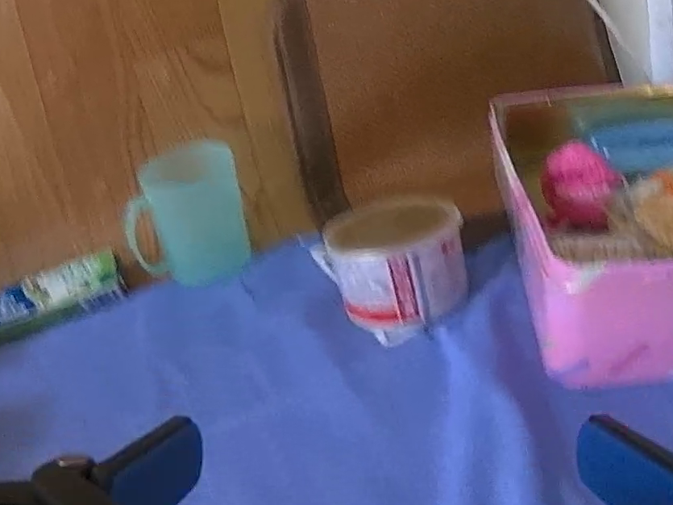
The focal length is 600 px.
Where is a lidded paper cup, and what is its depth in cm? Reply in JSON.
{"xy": [396, 263], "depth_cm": 33.1}
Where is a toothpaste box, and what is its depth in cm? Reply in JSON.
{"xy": [29, 305], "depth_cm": 43.9}
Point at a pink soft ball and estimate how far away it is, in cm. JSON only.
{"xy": [579, 182], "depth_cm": 38.3}
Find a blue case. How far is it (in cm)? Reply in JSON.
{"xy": [658, 141], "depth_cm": 47.4}
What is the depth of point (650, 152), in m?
0.47
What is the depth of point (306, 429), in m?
0.29
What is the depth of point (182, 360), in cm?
36.7
